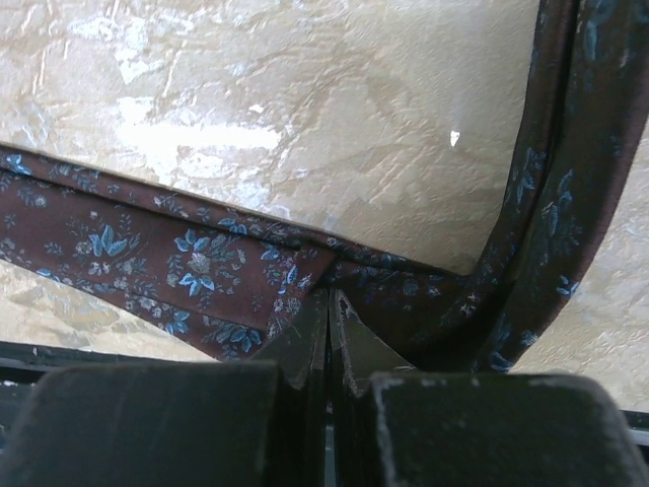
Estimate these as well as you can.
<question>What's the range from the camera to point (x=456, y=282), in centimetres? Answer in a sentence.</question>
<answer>The depth of point (x=456, y=282) is 15.0 centimetres.</answer>
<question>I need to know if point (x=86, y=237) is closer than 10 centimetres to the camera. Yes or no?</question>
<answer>no</answer>
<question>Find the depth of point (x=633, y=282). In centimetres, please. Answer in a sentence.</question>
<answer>Point (x=633, y=282) is at a depth of 14.2 centimetres.</answer>
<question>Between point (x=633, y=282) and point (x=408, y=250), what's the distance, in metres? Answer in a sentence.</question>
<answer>The direct distance between point (x=633, y=282) and point (x=408, y=250) works out to 0.081 metres.</answer>
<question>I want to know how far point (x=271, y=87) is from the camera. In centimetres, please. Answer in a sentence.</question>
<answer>The estimated depth of point (x=271, y=87) from the camera is 13.0 centimetres.</answer>
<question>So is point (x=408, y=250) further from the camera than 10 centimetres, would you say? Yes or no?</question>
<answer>yes</answer>
